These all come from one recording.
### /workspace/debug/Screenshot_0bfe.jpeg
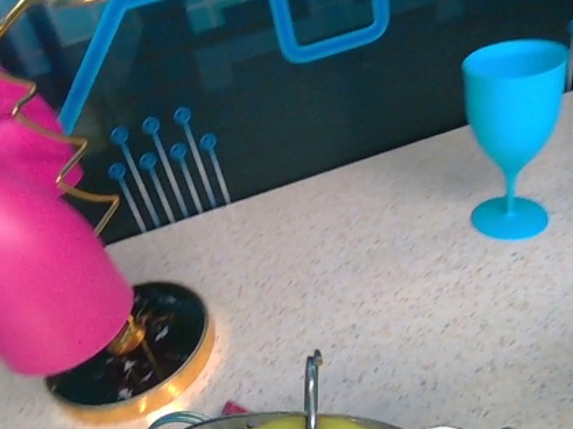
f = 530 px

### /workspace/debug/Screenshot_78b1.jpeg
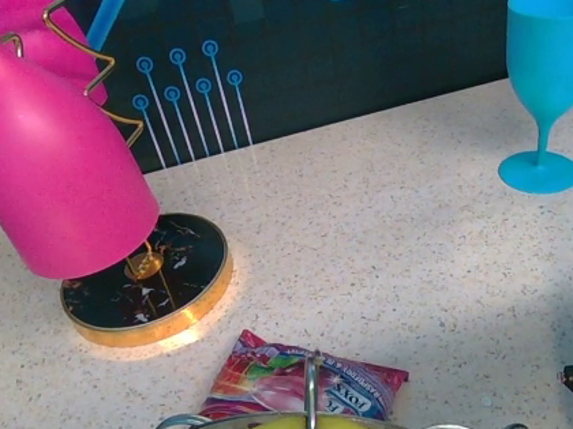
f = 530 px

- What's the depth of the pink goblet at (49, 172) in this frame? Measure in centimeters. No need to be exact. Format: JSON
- {"value_cm": 27}
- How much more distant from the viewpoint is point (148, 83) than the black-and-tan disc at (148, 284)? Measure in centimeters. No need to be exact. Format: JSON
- {"value_cm": 15}
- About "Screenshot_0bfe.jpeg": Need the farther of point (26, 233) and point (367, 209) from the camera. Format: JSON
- {"value": "point (367, 209)"}
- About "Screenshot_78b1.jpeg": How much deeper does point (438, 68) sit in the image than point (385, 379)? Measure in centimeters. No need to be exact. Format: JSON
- {"value_cm": 33}
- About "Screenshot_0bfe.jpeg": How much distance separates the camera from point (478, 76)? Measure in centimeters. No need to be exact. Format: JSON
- {"value_cm": 44}
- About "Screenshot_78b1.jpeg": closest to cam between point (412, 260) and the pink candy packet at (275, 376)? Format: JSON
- {"value": "pink candy packet at (275, 376)"}
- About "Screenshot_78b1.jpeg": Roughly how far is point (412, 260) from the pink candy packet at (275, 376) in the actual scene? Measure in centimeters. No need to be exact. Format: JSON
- {"value_cm": 17}
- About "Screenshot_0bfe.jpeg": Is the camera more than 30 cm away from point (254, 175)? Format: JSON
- {"value": true}
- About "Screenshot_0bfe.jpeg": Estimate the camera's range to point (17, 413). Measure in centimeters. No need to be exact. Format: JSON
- {"value_cm": 46}
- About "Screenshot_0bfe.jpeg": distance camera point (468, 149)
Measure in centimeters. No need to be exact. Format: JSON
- {"value_cm": 66}
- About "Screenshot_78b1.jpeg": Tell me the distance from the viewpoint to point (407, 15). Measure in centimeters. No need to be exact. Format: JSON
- {"value_cm": 64}
